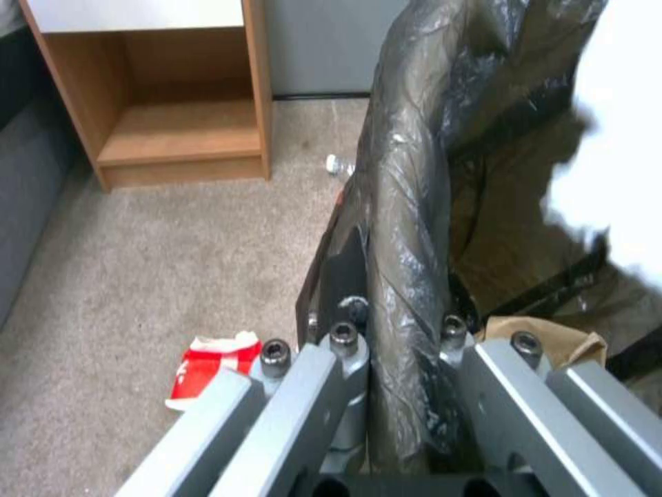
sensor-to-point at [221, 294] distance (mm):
614
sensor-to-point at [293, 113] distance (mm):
968
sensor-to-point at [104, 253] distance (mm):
665
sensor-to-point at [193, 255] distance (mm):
665
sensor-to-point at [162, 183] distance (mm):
783
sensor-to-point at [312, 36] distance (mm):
918
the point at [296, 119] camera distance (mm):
949
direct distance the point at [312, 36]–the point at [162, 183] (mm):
485
